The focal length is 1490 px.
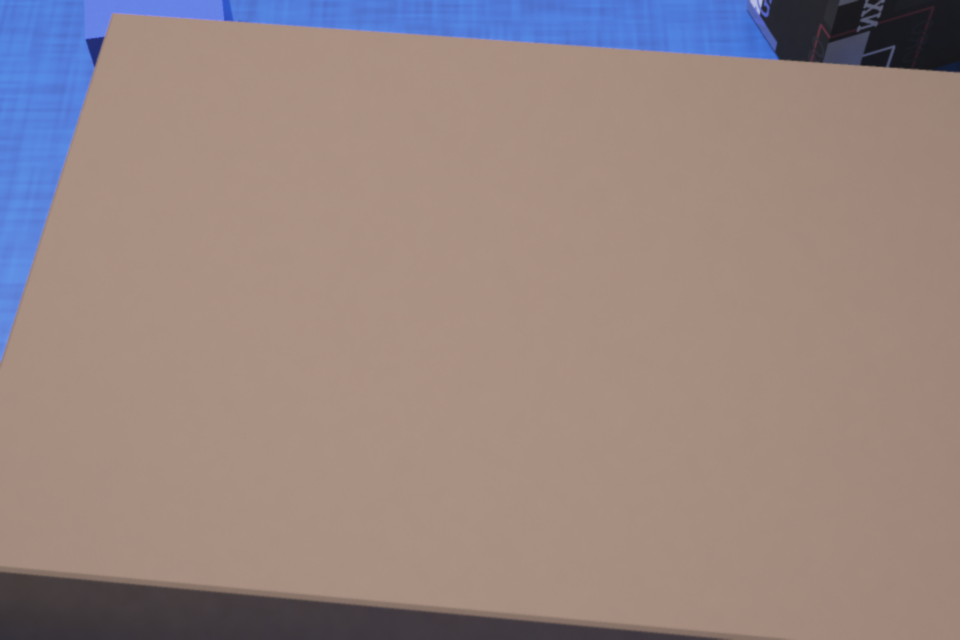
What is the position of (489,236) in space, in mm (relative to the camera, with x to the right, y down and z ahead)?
(2, -18, 324)

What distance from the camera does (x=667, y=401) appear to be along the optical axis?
301 mm

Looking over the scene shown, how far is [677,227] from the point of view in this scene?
325 millimetres

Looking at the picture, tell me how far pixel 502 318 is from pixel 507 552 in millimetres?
53

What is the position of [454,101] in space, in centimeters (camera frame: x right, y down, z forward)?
(-0.6, -5.0, 34.4)

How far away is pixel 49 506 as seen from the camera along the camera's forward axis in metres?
0.29

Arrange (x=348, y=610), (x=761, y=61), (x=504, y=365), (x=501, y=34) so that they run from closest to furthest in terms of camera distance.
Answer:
1. (x=348, y=610)
2. (x=504, y=365)
3. (x=761, y=61)
4. (x=501, y=34)

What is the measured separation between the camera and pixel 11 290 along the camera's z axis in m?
0.38

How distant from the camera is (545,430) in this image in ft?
0.98

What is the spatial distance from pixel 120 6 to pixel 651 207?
15.0cm

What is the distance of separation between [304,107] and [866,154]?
5.04 inches

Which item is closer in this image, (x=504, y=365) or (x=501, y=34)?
(x=504, y=365)

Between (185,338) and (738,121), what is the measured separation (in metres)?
0.13

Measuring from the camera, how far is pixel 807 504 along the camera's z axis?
28.9 centimetres

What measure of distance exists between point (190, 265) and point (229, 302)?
0.01 metres

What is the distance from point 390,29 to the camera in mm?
423

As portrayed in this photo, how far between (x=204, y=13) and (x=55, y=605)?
0.522 ft

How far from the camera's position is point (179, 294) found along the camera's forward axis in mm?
316

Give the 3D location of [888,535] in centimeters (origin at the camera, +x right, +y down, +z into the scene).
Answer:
(7.8, 4.1, 28.5)

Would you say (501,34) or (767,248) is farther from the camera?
(501,34)

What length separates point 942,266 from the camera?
31.9 cm

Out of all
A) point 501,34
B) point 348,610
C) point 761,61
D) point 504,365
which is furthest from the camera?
point 501,34

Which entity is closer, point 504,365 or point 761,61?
point 504,365
